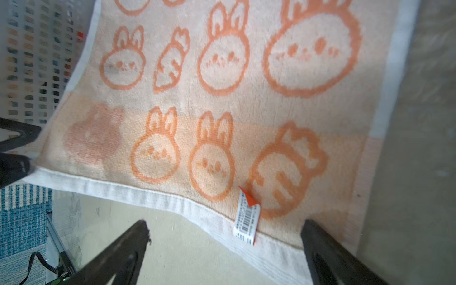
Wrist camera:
Question: How wide do my fingers need to spread to hold the small barcode label, in centimetres?
Answer: 1.7 cm

Question: how long is the small barcode label
(in centimetres)
Answer: 3.4 cm

Question: Camera-to-small barcode label range, in centimetres?
Answer: 11.8 cm

